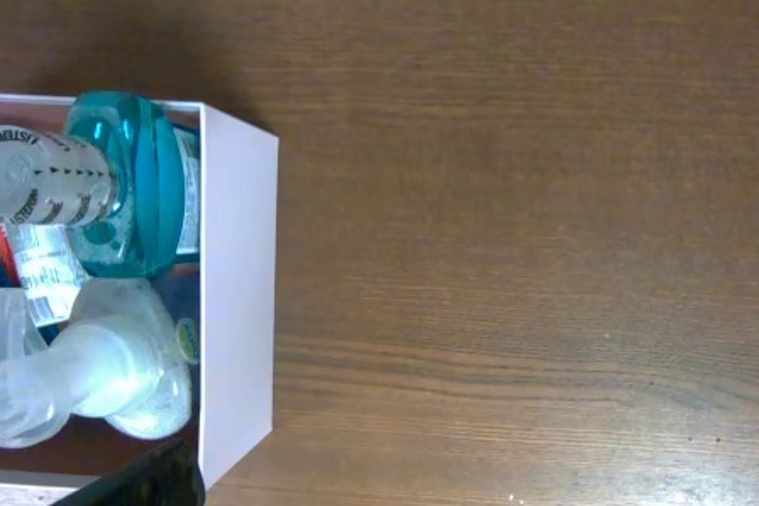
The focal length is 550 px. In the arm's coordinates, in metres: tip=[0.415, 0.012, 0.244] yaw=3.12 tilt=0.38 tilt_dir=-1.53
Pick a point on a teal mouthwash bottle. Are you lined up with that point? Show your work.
Teal mouthwash bottle: at (102, 178)
Going straight down, the gripper lands at: (477, 305)
Error right in the picture ≈ -0.137 m
Error up in the picture ≈ 0.063 m
Picture right, in the arm's axes = (cos(yaw), sin(yaw)) = (cos(3.12), sin(3.12)) = (-1.000, 0.022)
Picture up, in the arm's axes = (-sin(yaw), cos(yaw)) = (-0.022, -1.000)
Move = error right · picture right + error up · picture up = -0.137 · (-1.000, 0.022) + 0.063 · (-0.022, -1.000) = (0.136, -0.066) m
Target = tip + move = (0.415, 0.012) + (0.136, -0.066) = (0.551, -0.054) m
Distance to move = √(0.136² + (-0.066)²) = 0.151 m
Lined up (within 0.02 m)? 0.151 ≥ 0.02, so no
